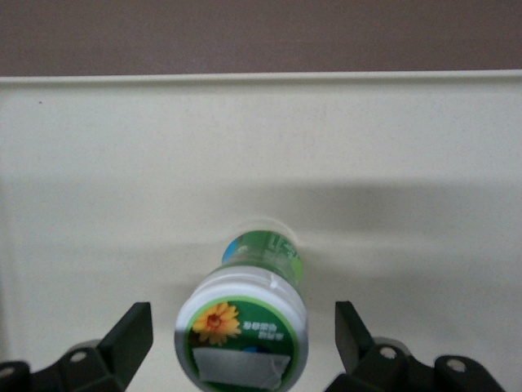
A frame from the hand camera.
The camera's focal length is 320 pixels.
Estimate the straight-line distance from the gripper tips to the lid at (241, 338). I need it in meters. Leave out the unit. 0.035
